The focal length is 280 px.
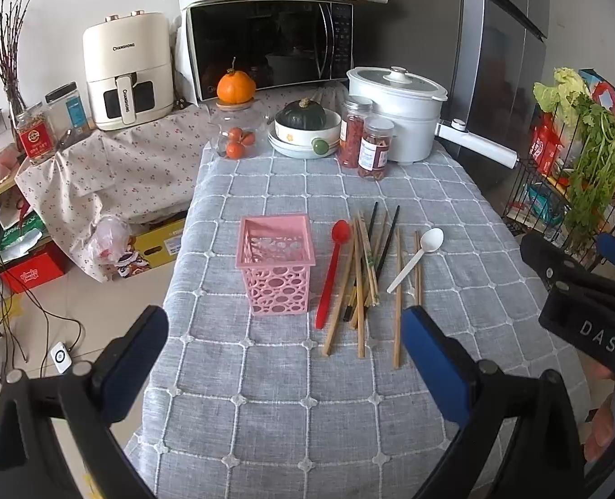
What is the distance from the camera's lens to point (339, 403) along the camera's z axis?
0.257m

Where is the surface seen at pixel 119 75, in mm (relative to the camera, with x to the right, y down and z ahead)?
(-421, -391, 431)

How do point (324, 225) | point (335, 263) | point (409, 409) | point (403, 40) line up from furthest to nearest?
point (403, 40), point (324, 225), point (335, 263), point (409, 409)

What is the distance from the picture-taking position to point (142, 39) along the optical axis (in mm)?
408

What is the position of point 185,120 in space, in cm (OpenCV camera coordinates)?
(-30.4, -32.2, 59.7)

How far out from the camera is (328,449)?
0.220 metres

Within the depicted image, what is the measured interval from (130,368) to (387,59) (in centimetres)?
99.0

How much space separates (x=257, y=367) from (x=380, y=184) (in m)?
0.407

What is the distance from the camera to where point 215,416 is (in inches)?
9.29

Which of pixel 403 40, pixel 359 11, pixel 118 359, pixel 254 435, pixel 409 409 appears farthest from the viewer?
pixel 359 11

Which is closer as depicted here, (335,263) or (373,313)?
(373,313)

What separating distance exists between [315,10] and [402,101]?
13.83 inches

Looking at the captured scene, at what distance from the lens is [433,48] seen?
22.73 inches

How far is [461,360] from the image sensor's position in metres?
0.073

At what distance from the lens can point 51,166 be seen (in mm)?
439

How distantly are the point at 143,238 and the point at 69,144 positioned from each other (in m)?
0.333

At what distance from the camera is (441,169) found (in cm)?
58.1

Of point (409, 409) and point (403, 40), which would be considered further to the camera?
point (403, 40)

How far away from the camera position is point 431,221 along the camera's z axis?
0.460m

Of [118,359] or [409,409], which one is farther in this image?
[409,409]

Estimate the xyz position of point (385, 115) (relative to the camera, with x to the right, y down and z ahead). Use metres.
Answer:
(0.161, -0.263, 0.496)

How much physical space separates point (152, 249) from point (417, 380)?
2.377ft

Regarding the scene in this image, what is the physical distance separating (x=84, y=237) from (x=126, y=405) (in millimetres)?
784
